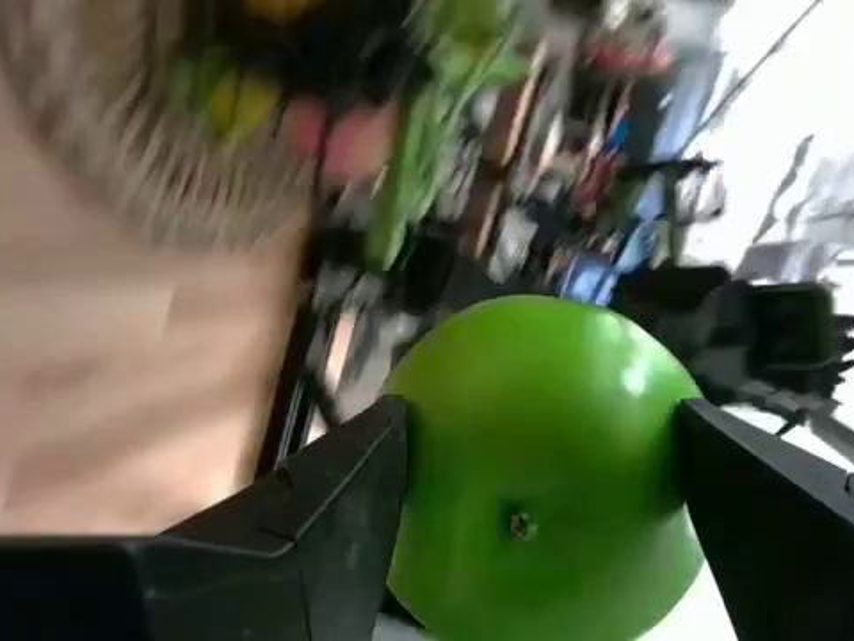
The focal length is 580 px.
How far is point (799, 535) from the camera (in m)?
0.068
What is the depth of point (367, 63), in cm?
29.2
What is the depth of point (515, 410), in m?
0.093
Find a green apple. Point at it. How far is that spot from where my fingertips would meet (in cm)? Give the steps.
Where the fingertips would meet: at (553, 426), depth ≈ 11.0 cm
Green apple: at (550, 554), depth ≈ 9.2 cm
Ahead = object depth - fingertip depth = 9.2 - 11.0 = -1.8 cm
Right of the fingertips ≈ -0.2 cm
Down from the fingertips ≈ 1.8 cm
Total distance = √(ahead² + right² + down²) = √((-1.8)² + (-0.2)² + 1.8²) = 2.6 cm
